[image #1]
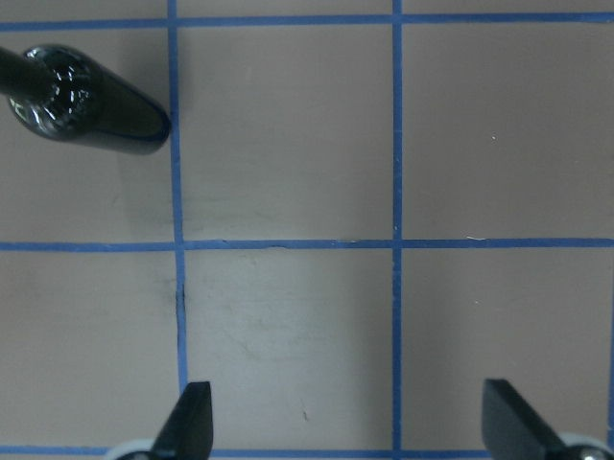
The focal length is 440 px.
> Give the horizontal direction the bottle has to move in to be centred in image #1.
Right
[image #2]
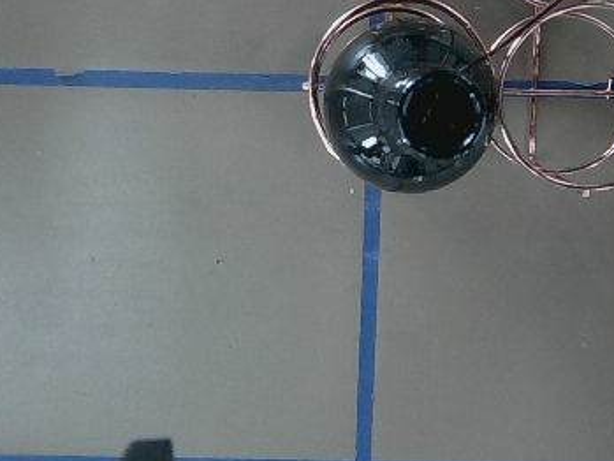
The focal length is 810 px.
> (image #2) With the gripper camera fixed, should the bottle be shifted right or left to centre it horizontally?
Left
